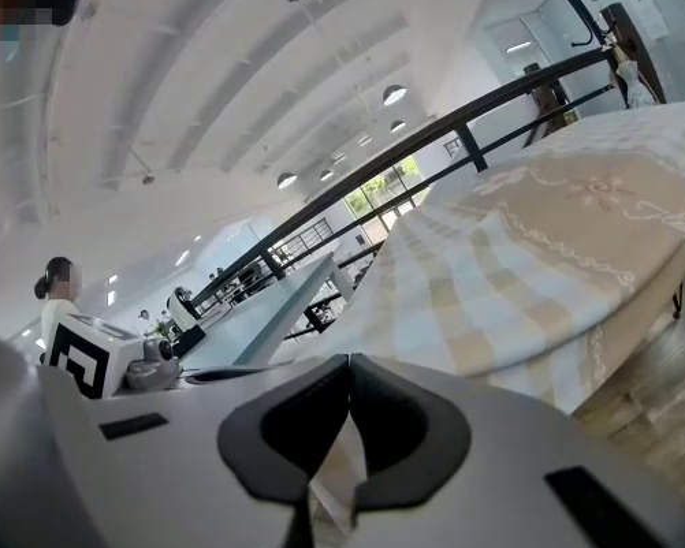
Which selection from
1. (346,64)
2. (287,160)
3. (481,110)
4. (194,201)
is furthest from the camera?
(287,160)

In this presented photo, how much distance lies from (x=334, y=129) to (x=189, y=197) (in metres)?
4.383

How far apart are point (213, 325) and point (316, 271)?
79.6 centimetres

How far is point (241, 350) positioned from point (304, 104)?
17.100 feet

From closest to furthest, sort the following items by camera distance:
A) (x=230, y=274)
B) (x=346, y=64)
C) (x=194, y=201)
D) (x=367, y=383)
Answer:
(x=367, y=383) < (x=230, y=274) < (x=346, y=64) < (x=194, y=201)

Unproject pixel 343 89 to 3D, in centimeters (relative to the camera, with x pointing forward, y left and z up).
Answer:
(381.8, -1.2, 434.6)

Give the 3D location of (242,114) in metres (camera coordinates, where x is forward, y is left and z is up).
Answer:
(3.157, 1.991, 3.094)

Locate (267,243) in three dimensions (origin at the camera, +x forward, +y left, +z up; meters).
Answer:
(1.281, 0.485, 0.189)

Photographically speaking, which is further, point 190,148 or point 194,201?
point 194,201

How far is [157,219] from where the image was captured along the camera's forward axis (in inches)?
128.99

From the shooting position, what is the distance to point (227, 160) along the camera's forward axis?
4198 millimetres

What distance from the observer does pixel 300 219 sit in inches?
45.06

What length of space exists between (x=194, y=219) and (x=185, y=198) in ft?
1.668

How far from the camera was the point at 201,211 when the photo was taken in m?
4.051

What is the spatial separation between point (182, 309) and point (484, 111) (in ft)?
7.751

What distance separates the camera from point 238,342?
55.1 centimetres

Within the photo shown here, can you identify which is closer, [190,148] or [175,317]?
[175,317]

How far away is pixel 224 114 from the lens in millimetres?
2898

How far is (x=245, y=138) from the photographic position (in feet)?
12.679

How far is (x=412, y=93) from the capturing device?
15.249ft

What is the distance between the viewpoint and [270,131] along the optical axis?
4.097 metres

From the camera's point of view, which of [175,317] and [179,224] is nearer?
[175,317]

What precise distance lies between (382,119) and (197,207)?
5793 mm
